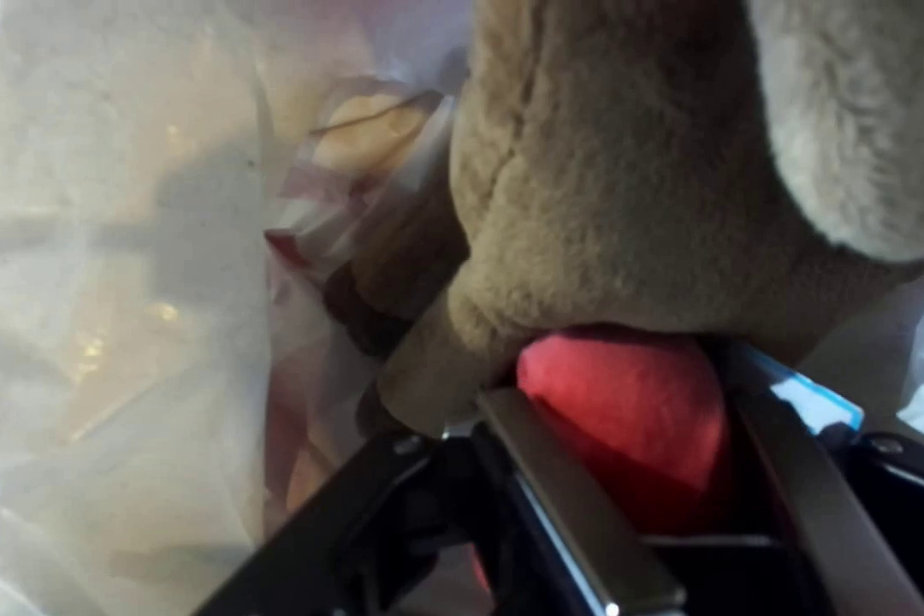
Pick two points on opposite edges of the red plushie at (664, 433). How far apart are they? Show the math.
Physical size ≈ 4.2 cm
Edge pixels: (576, 330), (730, 511)
Size in pixels = sqrt((730 - 576)^2 + (511 - 330)^2) = 238 px
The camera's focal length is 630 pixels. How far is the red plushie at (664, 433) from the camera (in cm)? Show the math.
Depth = focal length * physical size / size in pixels = 630 * 4.2 / 238 = 11.1 cm
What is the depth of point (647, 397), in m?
0.110
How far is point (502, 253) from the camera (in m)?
0.105
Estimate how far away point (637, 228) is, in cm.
9.6
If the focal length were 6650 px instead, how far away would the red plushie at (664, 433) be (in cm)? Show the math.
Depth = focal length * physical size / size in pixels = 6650 * 4.2 / 238 = 117.4 cm
